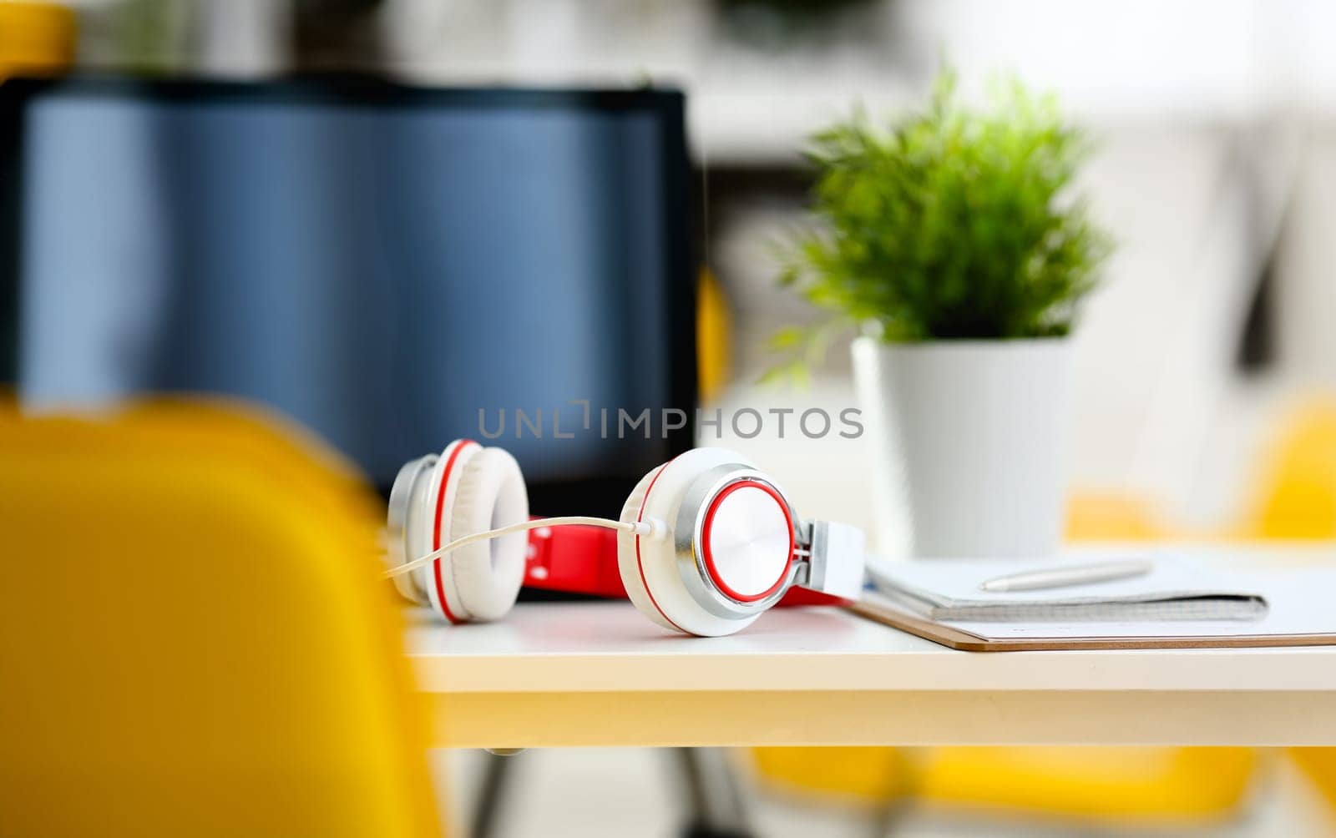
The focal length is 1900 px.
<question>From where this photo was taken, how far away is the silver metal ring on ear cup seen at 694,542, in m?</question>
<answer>0.764 m</answer>
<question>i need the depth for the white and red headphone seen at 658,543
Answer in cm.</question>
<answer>77.1 cm</answer>
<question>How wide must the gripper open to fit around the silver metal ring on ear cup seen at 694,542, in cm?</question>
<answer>6.1 cm</answer>
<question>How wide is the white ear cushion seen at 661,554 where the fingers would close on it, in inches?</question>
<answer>2.7 in</answer>
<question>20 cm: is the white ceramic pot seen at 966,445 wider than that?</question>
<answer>No</answer>
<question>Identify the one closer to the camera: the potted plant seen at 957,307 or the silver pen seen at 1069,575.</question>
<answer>The silver pen</answer>
